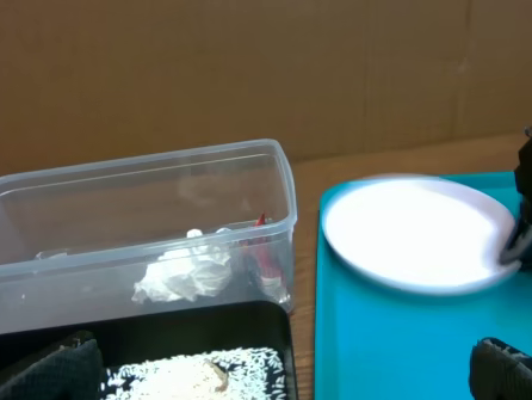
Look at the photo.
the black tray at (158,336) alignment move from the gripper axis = 0.096 m to the left, 0.135 m down.
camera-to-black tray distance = 0.288 m.
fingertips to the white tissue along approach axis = 0.165 m.
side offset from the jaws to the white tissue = 0.072 m to the left.
